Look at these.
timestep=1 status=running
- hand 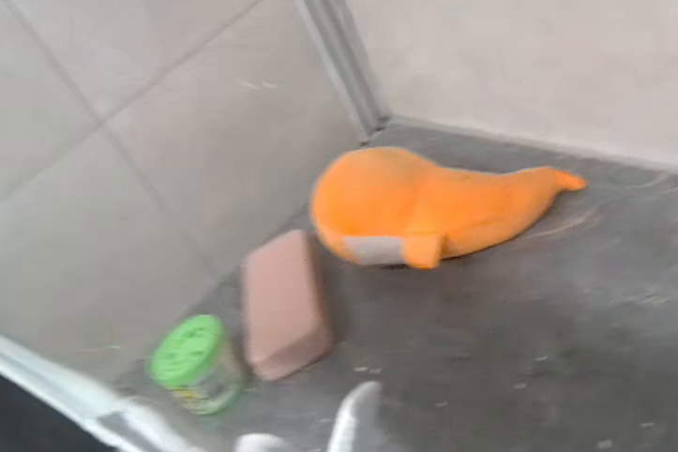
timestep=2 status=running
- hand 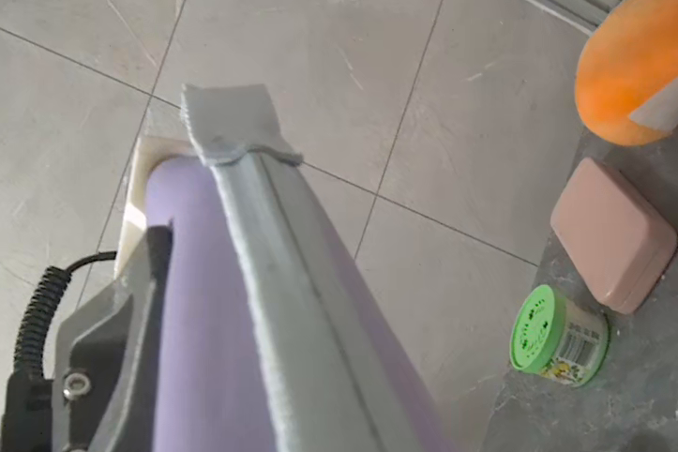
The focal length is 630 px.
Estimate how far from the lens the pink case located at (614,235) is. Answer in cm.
48.0 centimeters.
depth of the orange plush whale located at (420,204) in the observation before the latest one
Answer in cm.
50.6 centimeters.
